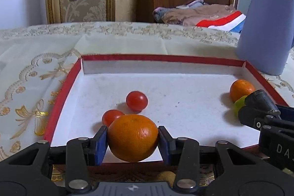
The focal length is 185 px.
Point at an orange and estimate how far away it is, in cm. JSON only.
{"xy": [133, 137], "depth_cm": 12.6}
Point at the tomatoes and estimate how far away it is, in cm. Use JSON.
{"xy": [137, 101], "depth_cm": 23.6}
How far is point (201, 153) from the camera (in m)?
0.09
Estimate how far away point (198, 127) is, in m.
0.22
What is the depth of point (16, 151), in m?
0.17
